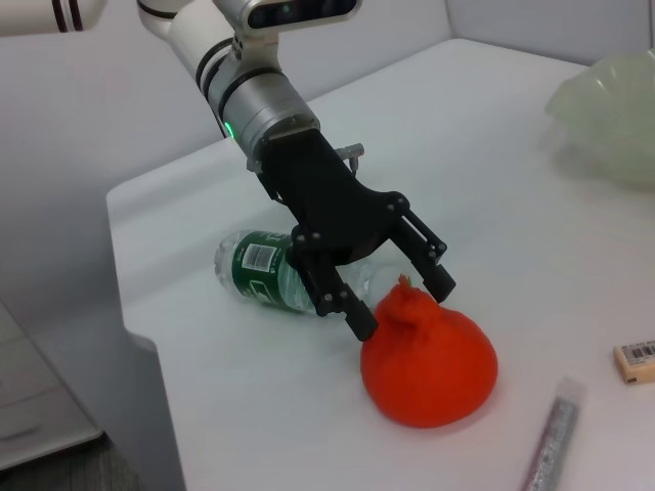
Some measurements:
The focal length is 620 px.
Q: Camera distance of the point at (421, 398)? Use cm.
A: 36.1 cm
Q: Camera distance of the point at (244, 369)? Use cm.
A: 47.4 cm
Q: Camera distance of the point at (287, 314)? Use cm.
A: 51.6 cm
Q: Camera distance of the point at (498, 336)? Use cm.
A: 42.1 cm
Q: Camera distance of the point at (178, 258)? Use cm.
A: 65.9 cm
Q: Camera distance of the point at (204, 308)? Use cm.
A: 56.4 cm
